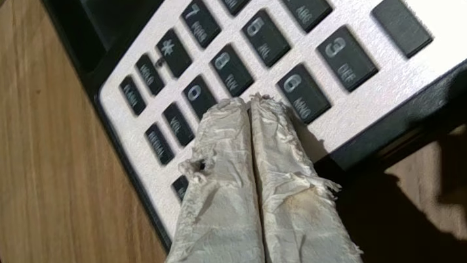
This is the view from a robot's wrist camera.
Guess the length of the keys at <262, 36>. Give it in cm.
1.6 cm
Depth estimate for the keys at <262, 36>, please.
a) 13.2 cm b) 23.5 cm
a) 13.2 cm
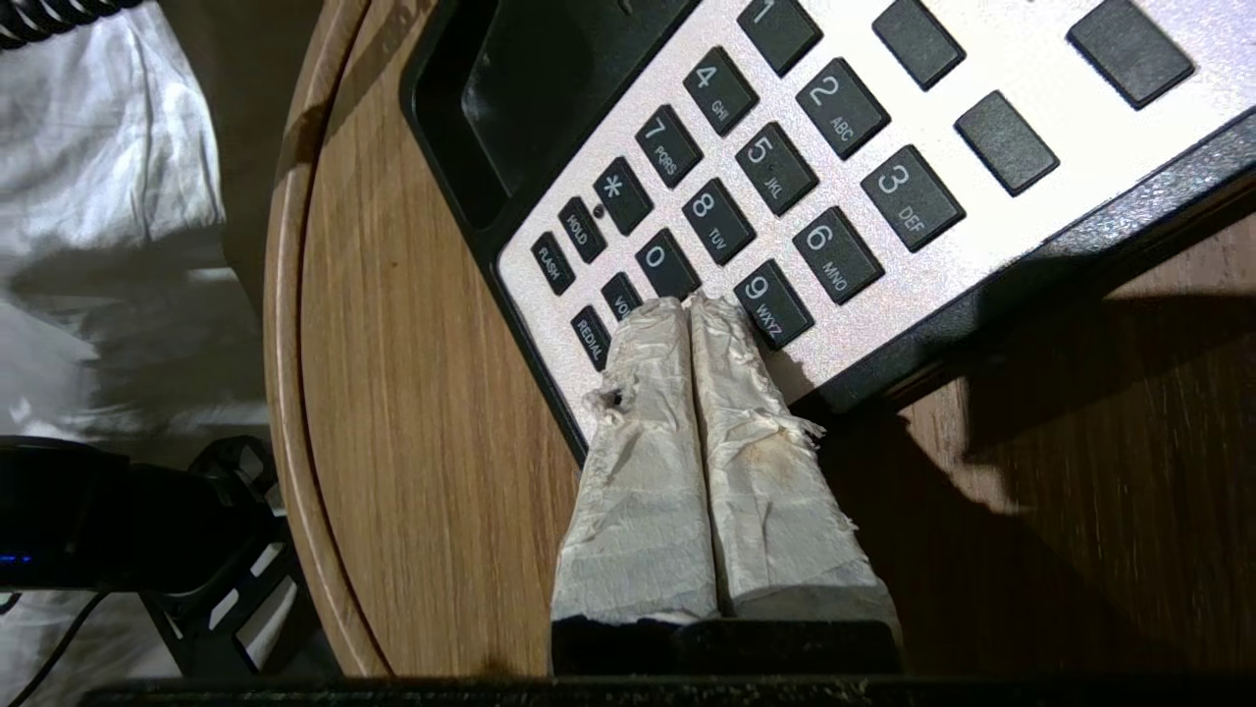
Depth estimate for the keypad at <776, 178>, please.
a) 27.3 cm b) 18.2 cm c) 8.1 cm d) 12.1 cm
d) 12.1 cm
